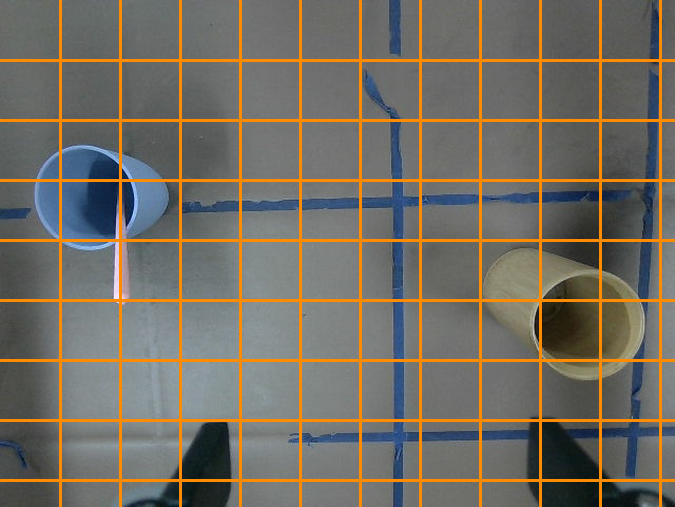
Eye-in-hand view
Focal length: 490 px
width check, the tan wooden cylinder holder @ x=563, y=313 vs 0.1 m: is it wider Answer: nope
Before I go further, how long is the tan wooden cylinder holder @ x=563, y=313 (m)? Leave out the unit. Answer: 0.142
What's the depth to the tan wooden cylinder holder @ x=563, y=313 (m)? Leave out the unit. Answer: 0.463
